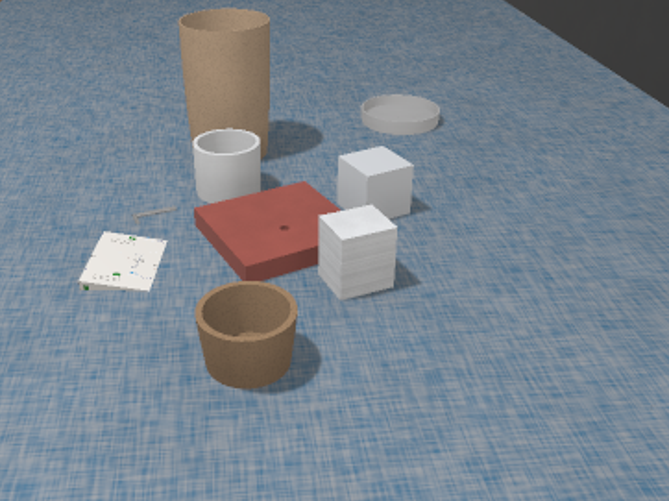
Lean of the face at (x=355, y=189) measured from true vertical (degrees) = 0°
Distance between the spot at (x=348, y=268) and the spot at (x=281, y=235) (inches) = 3.0 inches
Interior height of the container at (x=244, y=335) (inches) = 1.4 inches
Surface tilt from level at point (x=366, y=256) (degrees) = 90°
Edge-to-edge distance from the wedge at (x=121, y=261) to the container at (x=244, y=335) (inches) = 3.1 inches
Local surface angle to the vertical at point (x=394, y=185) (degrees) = 0°
